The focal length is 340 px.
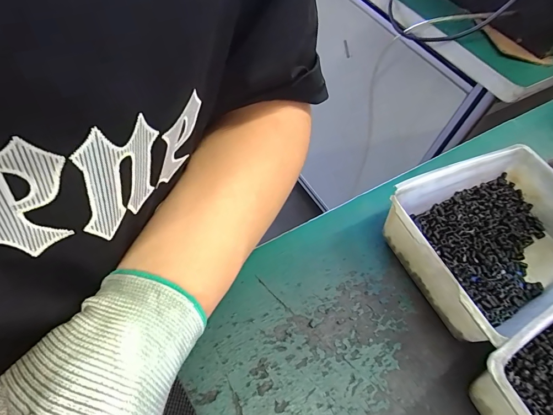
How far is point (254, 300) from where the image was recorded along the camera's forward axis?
10.14 inches

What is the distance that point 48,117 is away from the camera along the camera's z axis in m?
0.14

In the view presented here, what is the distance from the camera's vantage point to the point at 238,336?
0.24m

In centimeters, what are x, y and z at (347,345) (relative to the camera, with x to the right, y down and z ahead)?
(5.2, 10.0, 24.5)

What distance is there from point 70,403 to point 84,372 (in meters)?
0.01

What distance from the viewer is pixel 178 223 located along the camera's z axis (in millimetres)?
211

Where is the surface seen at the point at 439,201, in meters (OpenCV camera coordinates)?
(0.160, -0.006, 0.322)

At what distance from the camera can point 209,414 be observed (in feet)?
0.69

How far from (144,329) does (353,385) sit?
144mm

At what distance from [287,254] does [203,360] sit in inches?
3.97

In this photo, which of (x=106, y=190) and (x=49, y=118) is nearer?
(x=49, y=118)

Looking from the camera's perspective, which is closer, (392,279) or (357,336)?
(357,336)

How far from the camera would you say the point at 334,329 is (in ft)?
0.82

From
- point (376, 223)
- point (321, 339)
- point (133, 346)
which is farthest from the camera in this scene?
point (376, 223)

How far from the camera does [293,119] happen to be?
0.28 meters

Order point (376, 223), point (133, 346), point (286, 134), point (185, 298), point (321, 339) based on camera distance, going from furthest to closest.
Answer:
point (376, 223), point (286, 134), point (321, 339), point (185, 298), point (133, 346)

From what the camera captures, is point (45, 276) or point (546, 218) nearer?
point (45, 276)

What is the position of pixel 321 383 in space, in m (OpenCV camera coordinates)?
(0.031, 0.118, 0.227)

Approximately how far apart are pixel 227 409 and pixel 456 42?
624mm

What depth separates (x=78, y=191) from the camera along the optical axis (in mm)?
159

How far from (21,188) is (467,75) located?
0.64 metres

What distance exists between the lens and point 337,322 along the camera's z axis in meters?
0.25

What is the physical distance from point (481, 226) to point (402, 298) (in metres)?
0.11
